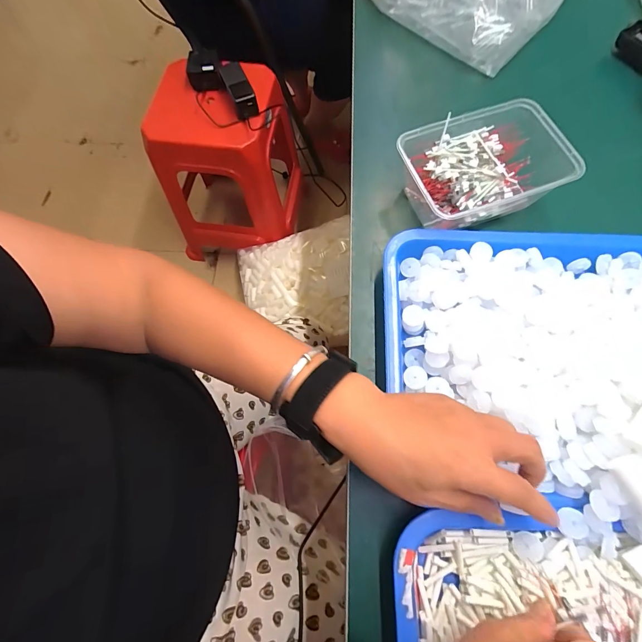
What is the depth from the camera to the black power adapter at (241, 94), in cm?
88.1
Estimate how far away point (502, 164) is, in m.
0.36
